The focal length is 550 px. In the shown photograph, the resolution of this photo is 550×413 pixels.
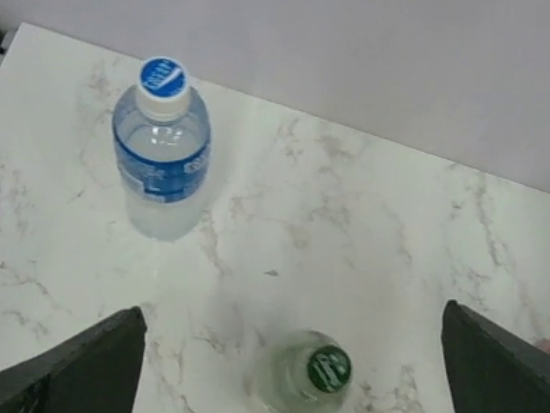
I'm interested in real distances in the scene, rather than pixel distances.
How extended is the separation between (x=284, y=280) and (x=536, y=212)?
28.6 centimetres

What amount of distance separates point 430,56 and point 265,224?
201 mm

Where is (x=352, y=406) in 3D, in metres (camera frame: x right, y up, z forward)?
(0.068, -0.174, 0.464)

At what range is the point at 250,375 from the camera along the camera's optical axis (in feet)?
1.505

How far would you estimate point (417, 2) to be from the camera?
405 millimetres

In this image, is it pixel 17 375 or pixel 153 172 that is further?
pixel 153 172

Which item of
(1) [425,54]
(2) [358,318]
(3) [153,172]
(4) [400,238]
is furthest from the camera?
(4) [400,238]

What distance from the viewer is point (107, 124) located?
20.43 inches

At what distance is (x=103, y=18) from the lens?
1.668ft

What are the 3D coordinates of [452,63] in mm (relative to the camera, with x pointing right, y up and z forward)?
(145, 116, 452)

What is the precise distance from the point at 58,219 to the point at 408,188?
13.02 inches

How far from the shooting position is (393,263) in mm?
521

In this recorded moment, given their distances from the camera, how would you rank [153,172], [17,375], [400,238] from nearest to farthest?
[17,375], [153,172], [400,238]

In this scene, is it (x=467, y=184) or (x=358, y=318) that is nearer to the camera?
(x=358, y=318)

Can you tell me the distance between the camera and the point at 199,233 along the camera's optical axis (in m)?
0.497

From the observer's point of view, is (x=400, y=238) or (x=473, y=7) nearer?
(x=473, y=7)

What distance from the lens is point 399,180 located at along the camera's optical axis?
555mm

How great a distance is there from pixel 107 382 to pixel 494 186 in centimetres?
53.2

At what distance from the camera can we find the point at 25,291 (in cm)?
45.2

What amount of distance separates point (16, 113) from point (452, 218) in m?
0.424

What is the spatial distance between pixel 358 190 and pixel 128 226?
22.0 centimetres

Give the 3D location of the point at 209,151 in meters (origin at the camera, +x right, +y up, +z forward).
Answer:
(-0.042, 0.036, 0.366)

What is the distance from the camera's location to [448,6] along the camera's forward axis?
15.82 inches
